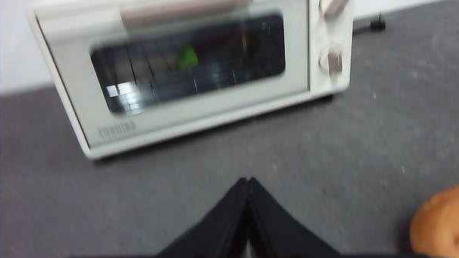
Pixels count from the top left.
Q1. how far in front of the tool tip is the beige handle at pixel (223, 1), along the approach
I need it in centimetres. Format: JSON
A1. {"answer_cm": 26.6}

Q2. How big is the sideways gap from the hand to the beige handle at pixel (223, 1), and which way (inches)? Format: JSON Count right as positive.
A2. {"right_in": -1.0}

